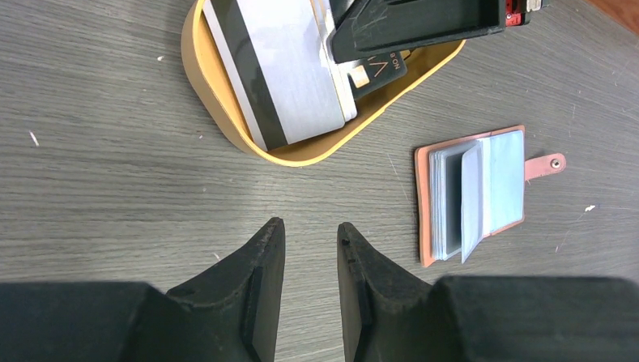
**Is pixel (598, 61) farther from the camera than pixel (23, 16), or is it the other way around?**
Pixel (598, 61).

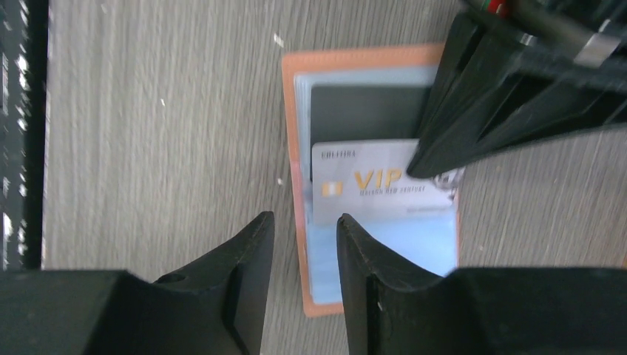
**Is pixel (260, 108) farther from the camera than pixel (575, 79), or is it the other way around?**
Pixel (260, 108).

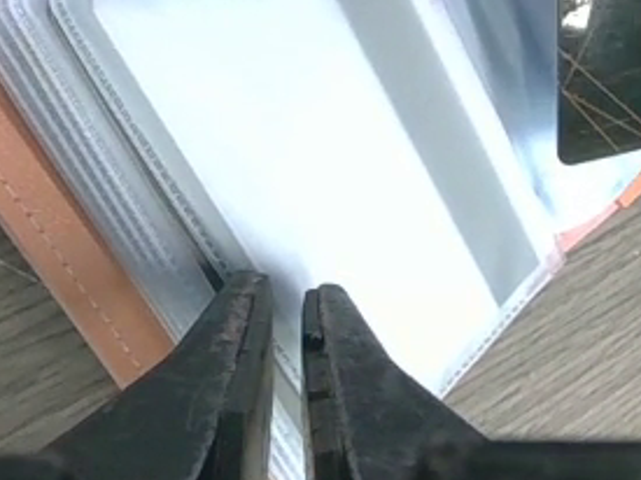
**Is pixel (129, 441) farther from the camera than pixel (206, 287), or is it the other way around?**
Pixel (206, 287).

